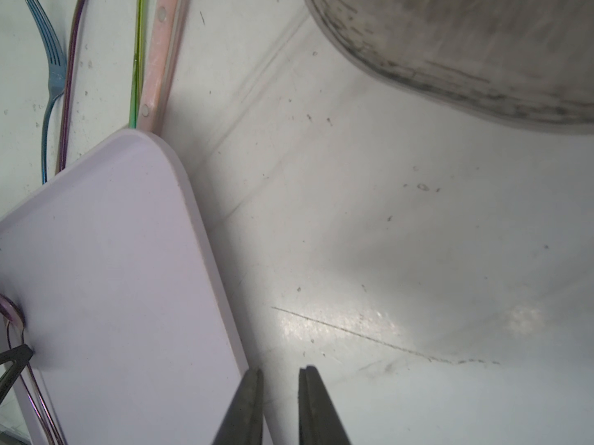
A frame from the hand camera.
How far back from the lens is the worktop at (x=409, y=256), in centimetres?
11.5 cm
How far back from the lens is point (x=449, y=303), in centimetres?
11.2 cm
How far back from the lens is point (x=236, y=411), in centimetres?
7.0 cm
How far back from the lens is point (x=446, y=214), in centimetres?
10.7 cm
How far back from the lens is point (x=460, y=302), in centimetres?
11.0 cm
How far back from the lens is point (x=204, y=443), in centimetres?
18.1 cm
